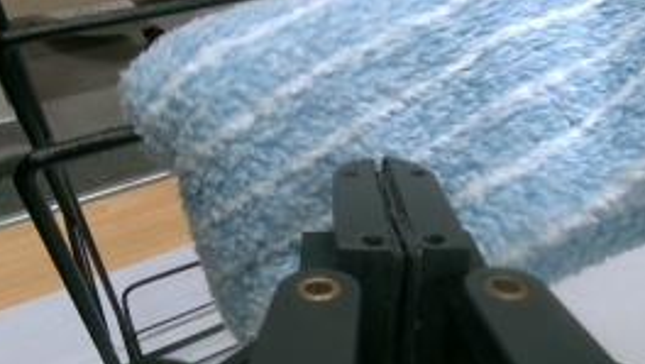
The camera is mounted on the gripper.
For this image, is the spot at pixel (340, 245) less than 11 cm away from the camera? yes
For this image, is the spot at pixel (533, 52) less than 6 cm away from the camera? no
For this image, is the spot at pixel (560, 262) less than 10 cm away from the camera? no
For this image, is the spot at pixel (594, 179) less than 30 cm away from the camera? yes
